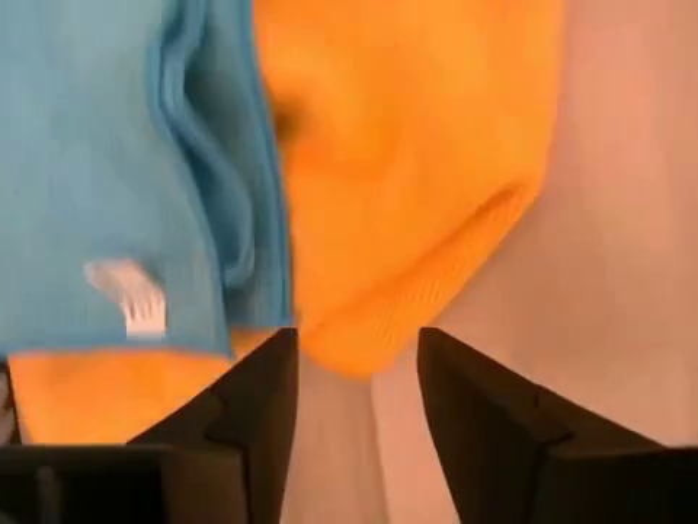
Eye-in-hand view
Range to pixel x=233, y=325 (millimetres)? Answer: About 159mm.
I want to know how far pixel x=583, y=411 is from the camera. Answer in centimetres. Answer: About 7cm.
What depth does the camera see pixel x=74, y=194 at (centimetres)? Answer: About 17cm.
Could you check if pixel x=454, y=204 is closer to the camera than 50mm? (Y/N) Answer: N.
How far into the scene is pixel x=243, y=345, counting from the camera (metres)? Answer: About 0.17m.
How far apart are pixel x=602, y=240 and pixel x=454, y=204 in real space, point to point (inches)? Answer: About 2in.
